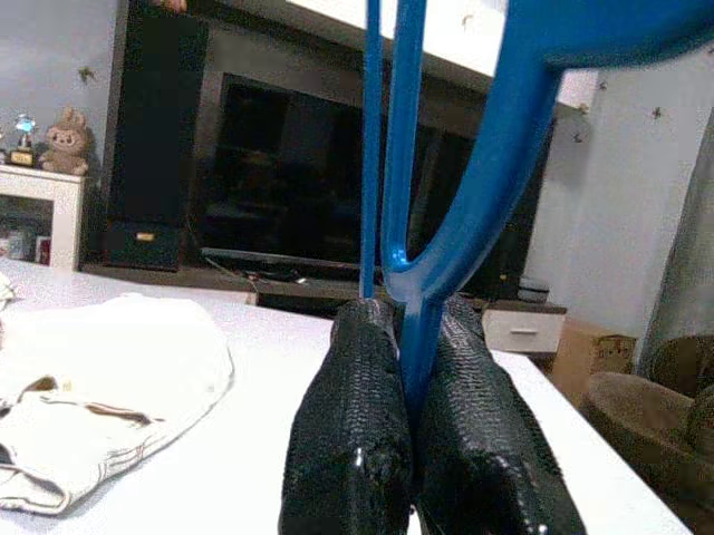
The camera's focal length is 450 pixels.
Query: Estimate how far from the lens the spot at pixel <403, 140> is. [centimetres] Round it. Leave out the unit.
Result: 9
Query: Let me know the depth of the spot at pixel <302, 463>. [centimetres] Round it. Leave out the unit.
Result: 6
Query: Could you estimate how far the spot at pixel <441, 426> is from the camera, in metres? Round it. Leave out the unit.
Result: 0.06
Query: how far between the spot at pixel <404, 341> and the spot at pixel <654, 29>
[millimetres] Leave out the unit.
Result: 57
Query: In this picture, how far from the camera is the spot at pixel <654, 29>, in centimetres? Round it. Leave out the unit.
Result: 6
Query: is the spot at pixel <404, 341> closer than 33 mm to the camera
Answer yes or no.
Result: No
